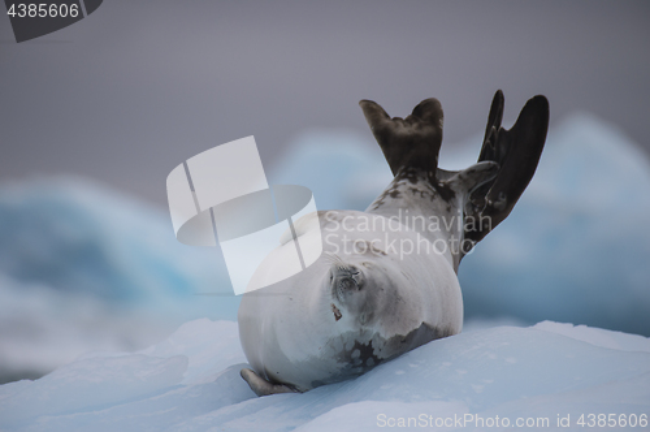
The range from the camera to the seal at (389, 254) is 6.2 ft.
